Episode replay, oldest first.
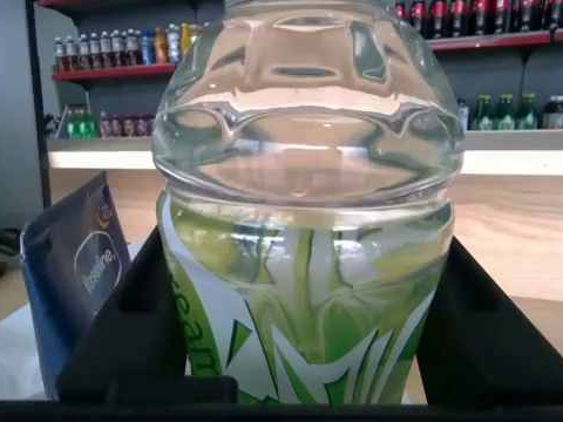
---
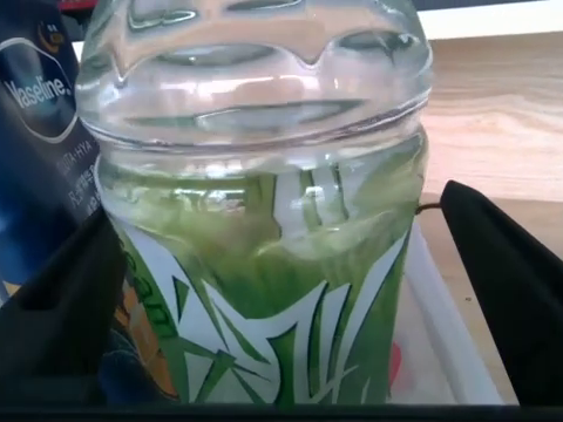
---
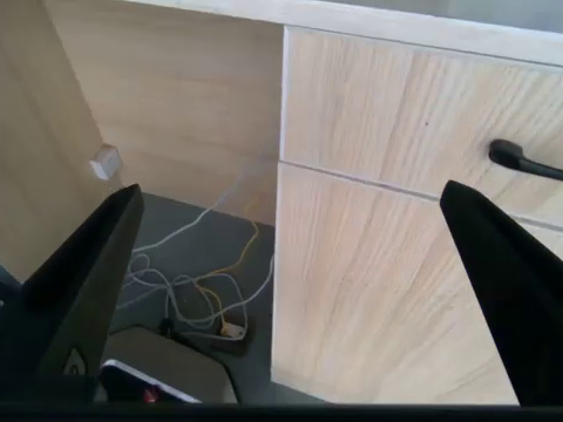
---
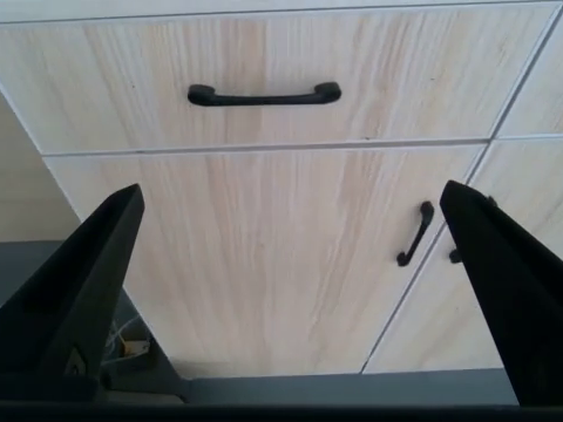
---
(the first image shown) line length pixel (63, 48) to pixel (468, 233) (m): 1.79
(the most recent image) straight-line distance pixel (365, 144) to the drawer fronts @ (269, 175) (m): 0.11
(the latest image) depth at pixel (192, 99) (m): 0.32
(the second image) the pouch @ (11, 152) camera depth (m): 0.08
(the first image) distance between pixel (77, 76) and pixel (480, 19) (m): 1.61
